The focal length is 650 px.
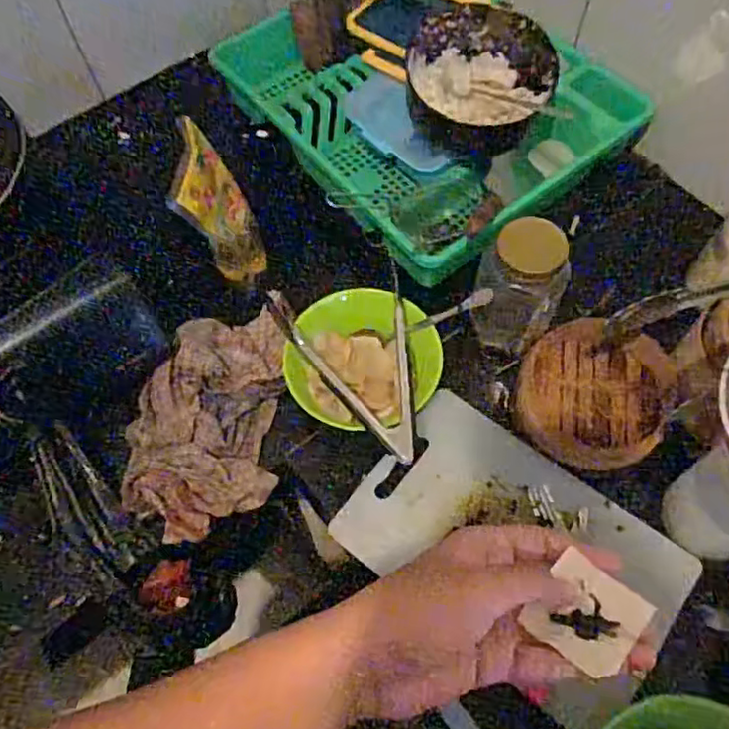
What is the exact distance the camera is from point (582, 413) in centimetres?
64.8

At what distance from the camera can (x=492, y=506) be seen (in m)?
0.618

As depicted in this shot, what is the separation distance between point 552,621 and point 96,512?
0.441 meters

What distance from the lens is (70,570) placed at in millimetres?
592

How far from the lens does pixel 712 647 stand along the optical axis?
56.5cm

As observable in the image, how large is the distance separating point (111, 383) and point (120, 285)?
0.102m

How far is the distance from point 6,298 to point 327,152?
0.398 metres

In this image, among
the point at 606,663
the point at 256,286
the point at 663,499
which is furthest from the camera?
the point at 256,286

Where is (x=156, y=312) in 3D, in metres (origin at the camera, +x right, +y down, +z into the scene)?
(-0.220, -0.055, 0.686)

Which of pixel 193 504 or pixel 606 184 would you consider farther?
pixel 606 184

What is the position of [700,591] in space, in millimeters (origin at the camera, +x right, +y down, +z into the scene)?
(301, 203, 580)

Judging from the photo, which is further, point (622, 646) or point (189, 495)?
point (189, 495)

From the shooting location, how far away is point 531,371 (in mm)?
660

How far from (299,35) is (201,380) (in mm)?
473

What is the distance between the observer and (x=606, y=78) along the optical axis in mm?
760

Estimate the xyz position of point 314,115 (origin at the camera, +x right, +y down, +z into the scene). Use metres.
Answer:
(-0.061, -0.306, 0.797)

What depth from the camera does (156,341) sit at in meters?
0.683

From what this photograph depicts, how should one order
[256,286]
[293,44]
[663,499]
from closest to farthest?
[663,499], [256,286], [293,44]

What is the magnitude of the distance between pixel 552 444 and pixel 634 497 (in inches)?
3.54

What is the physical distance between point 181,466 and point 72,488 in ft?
0.335

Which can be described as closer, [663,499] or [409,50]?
[663,499]

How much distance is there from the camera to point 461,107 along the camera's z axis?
716 millimetres

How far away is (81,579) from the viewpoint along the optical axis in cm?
59.1
